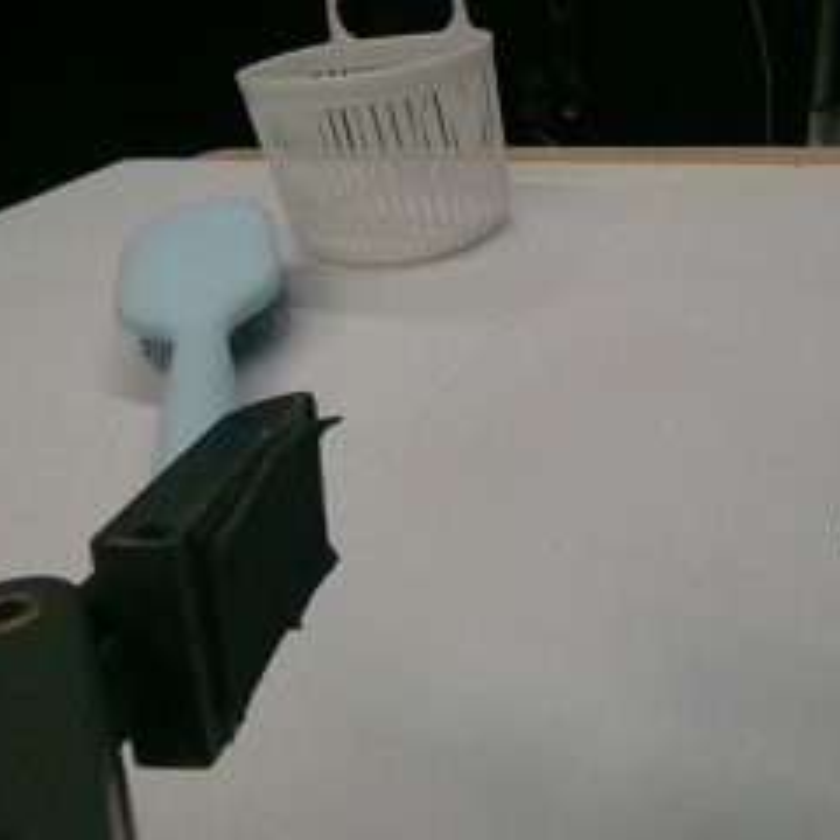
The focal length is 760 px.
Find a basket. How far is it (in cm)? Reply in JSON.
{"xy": [376, 117], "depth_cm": 34.3}
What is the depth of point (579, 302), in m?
0.33
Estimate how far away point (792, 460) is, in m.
0.23
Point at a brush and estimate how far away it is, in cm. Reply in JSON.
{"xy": [201, 285], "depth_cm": 30.6}
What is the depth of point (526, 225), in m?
0.41
